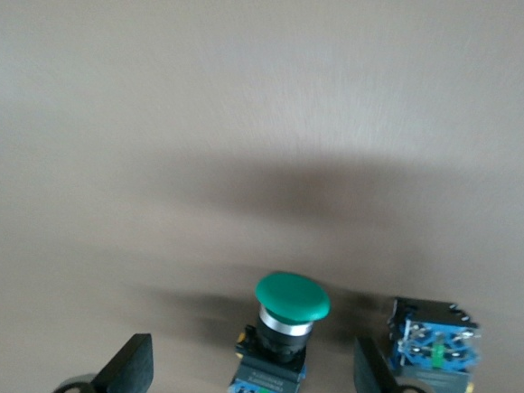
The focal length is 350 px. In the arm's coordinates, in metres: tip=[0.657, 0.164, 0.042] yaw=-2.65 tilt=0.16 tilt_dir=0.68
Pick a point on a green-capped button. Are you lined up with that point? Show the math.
Green-capped button: at (290, 297)
Where the gripper would land: (261, 333)
Error right in the image ≈ 0.014 m
Error up in the image ≈ 0.018 m
Image right, in the arm's axes = (cos(yaw), sin(yaw)) = (cos(-2.65), sin(-2.65)) = (-0.882, -0.472)
Image up, in the arm's axes = (-sin(yaw), cos(yaw)) = (0.472, -0.882)
Move = error right × image right + error up × image up = 0.014 × (-0.882, -0.472) + 0.018 × (0.472, -0.882) = (-0.004, -0.022) m
Goal = tip + move = (0.657, 0.164) + (-0.004, -0.022) = (0.653, 0.142) m
Distance to move = √((-0.004)² + (-0.022)²) = 0.022 m
Lined up (within 0.02 m)? 0.022 ≥ 0.02, so no
